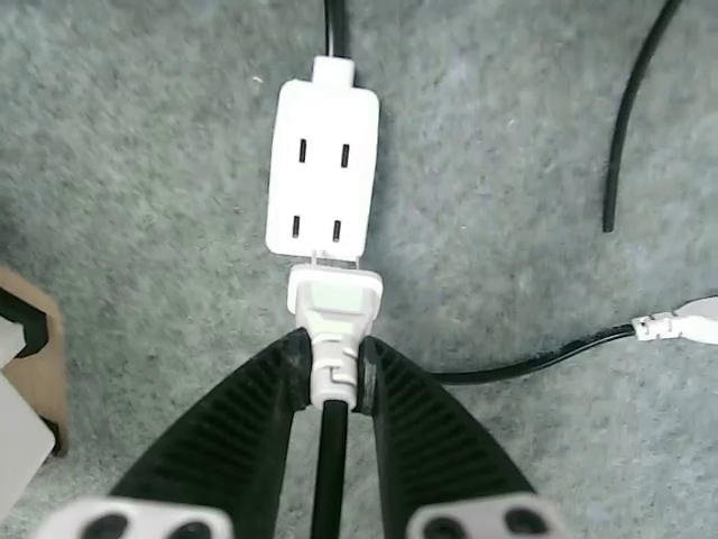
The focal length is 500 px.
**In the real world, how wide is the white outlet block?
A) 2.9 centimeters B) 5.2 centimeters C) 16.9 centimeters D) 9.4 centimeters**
A) 2.9 centimeters

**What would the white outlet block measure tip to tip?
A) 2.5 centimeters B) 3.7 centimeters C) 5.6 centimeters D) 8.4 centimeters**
C) 5.6 centimeters

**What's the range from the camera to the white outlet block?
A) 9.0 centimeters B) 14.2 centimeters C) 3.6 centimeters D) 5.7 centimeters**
B) 14.2 centimeters

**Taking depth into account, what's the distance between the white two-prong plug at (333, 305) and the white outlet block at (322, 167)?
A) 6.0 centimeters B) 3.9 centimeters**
B) 3.9 centimeters

